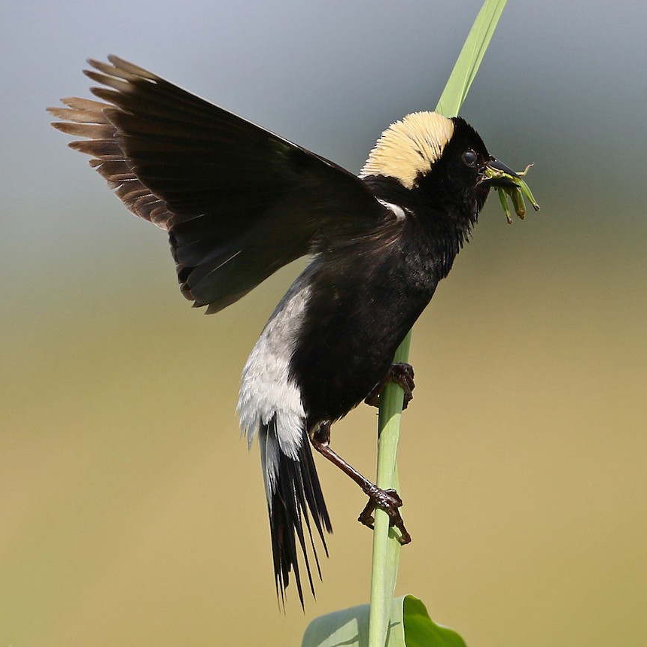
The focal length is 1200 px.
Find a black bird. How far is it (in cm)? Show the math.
Location: (283, 223)
Edge pixels: (111, 56), (405, 539)
Apparent size = √((405 - 111)² + (539 - 56)²) = 565 px
True size ≈ 19.3 cm
Depth = focal length · true size / apparent size = 1200 · 19.3 / 565 = 41.0 cm
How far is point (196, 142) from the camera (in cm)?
36.9
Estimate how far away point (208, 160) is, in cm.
37.4
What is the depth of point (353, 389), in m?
0.413
